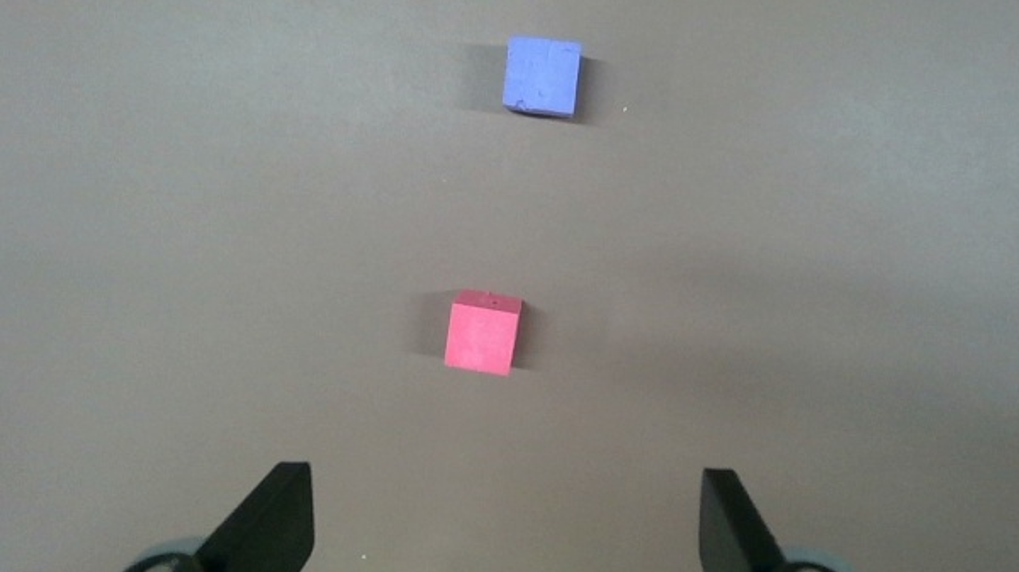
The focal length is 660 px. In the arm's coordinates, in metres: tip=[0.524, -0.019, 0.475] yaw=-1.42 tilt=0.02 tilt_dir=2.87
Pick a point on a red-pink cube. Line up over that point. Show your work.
Red-pink cube: at (484, 318)
Where the gripper would land: (543, 268)
Gap right in the picture ≈ -0.052 m
Gap up in the picture ≈ -0.039 m
Picture right, in the arm's axes = (cos(yaw), sin(yaw)) = (cos(-1.42), sin(-1.42)) = (0.150, -0.989)
Picture up, in the arm's axes = (-sin(yaw), cos(yaw)) = (0.989, 0.150)
Move = gap right × picture right + gap up × picture up = -0.052 × (0.150, -0.989) + (-0.039) × (0.989, 0.150) = (-0.046, 0.046) m
Goal = tip + move = (0.524, -0.019) + (-0.046, 0.046) = (0.478, 0.027) m
Distance to move = √((-0.046)² + 0.046²) = 0.065 m
Lined up before the move (within 0.02 m)? 0.065 ≥ 0.02, so no
